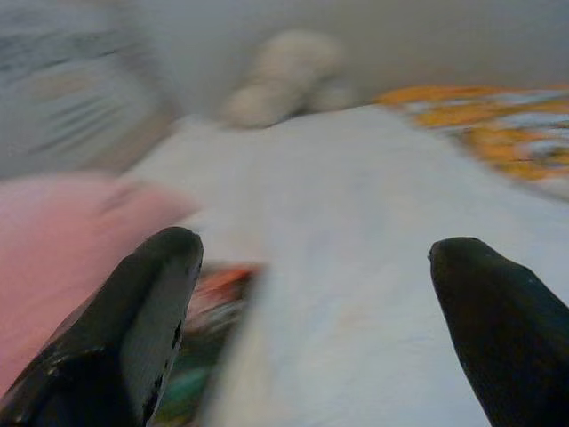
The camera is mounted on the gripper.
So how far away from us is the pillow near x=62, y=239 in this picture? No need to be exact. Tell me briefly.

Depth: 320mm.

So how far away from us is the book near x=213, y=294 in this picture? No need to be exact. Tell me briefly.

Depth: 390mm.

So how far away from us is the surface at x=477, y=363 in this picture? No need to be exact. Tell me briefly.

Depth: 79mm.

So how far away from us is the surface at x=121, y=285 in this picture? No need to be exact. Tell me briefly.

Depth: 69mm.

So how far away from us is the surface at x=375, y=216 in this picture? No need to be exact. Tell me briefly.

Depth: 552mm.

